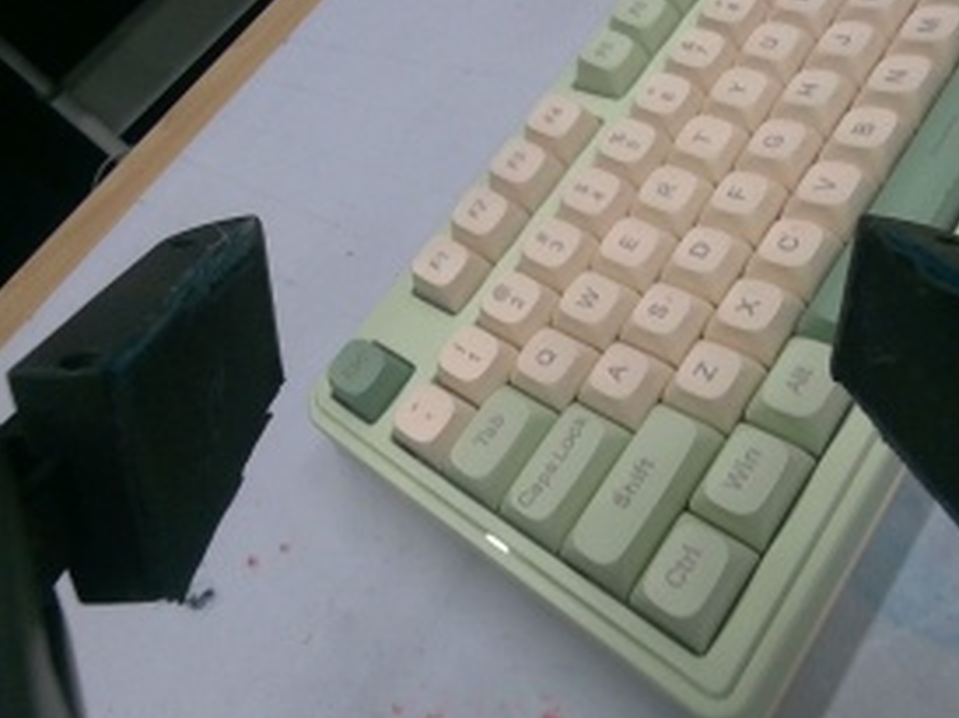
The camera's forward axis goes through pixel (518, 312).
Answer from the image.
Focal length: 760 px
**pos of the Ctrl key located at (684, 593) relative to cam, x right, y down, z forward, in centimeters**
(3.2, 5.5, 14.8)

